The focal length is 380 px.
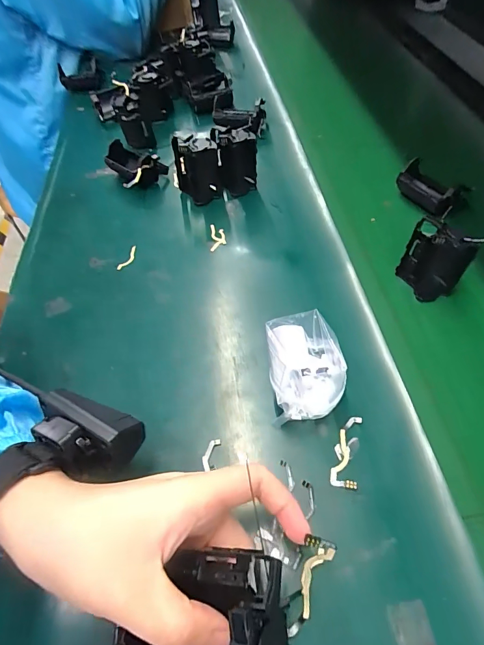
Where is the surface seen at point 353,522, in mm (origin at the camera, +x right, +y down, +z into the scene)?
(75, 134, 251)

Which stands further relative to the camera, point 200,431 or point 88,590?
point 200,431

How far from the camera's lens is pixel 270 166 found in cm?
51.8

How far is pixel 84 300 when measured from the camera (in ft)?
1.267

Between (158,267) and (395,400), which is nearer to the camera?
(395,400)

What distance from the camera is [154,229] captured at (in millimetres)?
446

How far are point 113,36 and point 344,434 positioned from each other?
2.786 feet

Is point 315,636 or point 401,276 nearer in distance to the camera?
point 315,636

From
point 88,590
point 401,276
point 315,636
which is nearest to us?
point 88,590

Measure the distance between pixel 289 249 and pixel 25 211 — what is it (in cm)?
87.4

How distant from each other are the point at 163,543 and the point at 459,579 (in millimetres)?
183

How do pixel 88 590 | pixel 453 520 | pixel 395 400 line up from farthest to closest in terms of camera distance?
pixel 395 400
pixel 453 520
pixel 88 590

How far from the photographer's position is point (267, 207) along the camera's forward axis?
45.8 cm

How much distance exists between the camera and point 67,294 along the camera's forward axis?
1.291ft

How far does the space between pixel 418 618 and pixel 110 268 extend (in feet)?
1.284

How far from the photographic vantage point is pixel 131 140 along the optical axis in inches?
22.43

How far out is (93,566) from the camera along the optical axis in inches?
6.67

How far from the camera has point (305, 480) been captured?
0.269m

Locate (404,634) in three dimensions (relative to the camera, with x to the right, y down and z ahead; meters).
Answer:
(0.094, 0.180, 0.216)

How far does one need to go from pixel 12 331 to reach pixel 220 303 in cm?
20.6

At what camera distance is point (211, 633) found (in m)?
0.167

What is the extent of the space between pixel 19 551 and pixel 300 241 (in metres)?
0.352

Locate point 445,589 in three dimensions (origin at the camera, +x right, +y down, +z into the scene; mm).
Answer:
(123, 161, 226)
